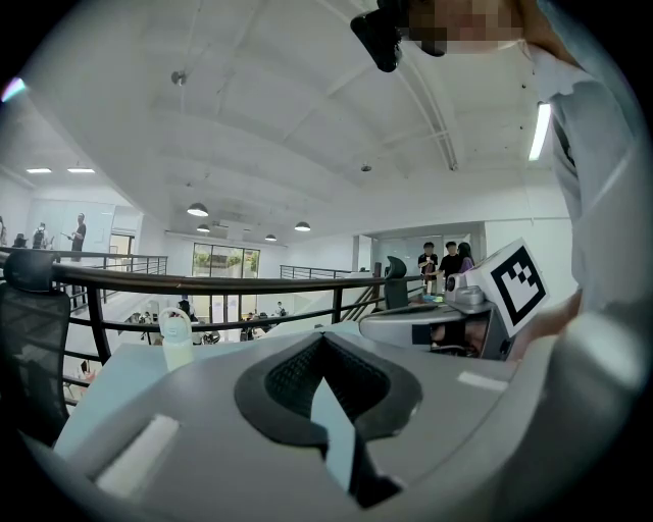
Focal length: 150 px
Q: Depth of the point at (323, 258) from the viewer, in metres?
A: About 5.684 m
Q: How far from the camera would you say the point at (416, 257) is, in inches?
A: About 176.7 in
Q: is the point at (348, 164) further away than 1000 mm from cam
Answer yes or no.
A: Yes
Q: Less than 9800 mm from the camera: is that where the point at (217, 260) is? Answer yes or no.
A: Yes
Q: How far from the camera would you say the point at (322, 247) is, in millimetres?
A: About 5735 mm
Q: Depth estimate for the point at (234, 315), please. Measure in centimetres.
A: About 633.4 cm
